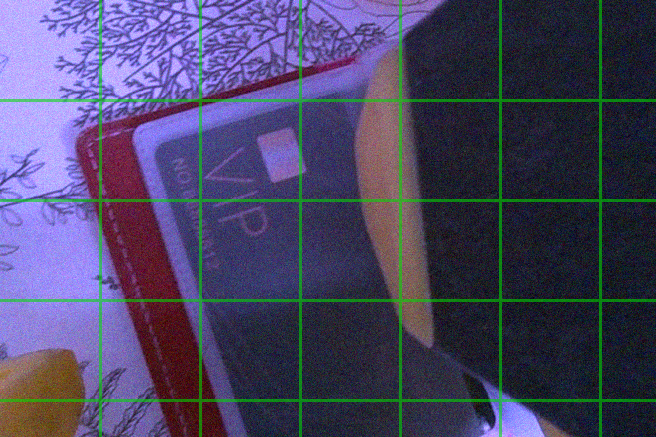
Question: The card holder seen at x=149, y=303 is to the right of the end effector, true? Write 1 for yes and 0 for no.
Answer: 0

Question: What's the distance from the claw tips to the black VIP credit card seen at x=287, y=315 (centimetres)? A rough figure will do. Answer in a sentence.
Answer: Right now, the black VIP credit card seen at x=287, y=315 is 2 cm from the gripper tips.

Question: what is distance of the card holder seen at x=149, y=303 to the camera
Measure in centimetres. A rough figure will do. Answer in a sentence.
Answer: The z-distance from the camera to the card holder seen at x=149, y=303 is 11 cm.

